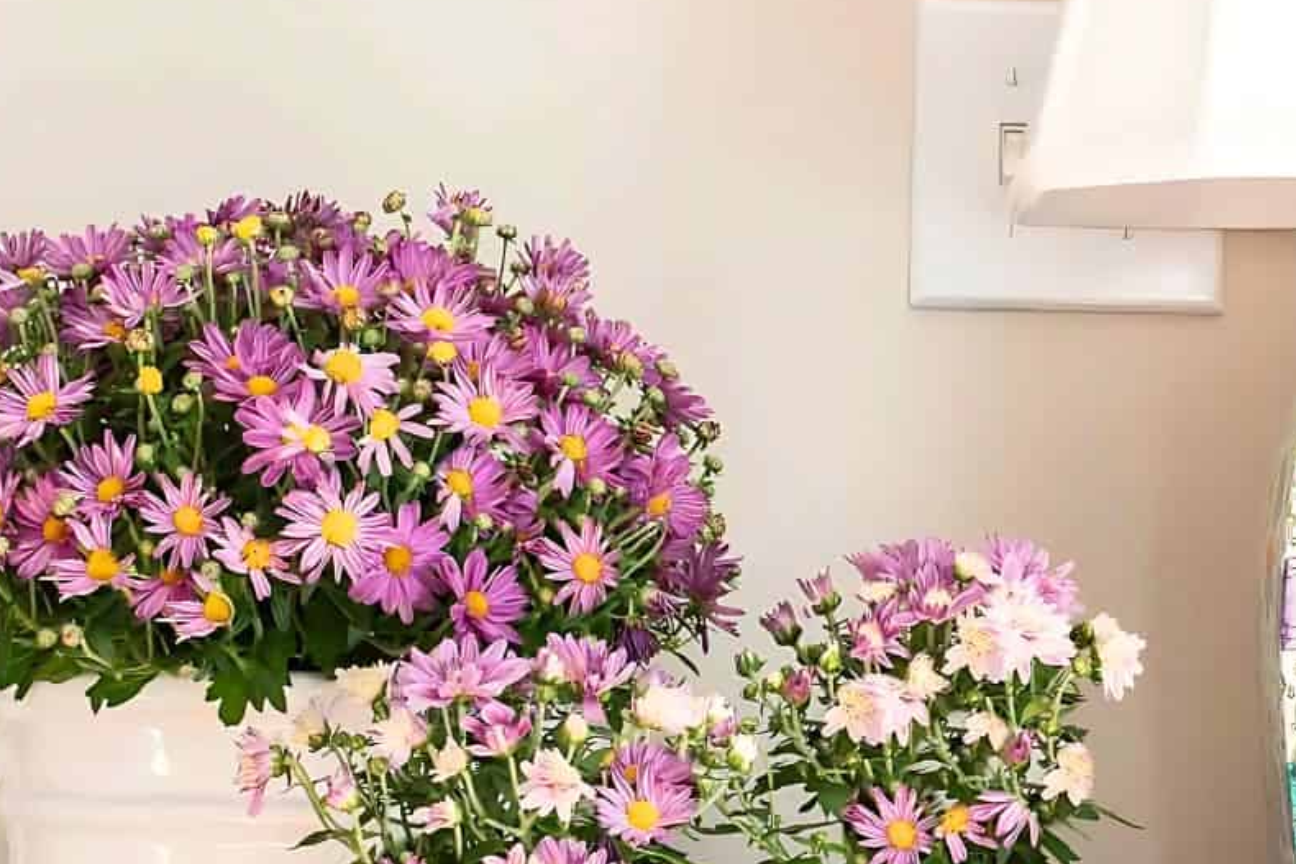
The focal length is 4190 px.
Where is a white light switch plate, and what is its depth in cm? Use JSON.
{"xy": [980, 168], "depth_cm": 162.0}
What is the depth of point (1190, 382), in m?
1.627
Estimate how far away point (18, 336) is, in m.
1.391
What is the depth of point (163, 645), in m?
1.378
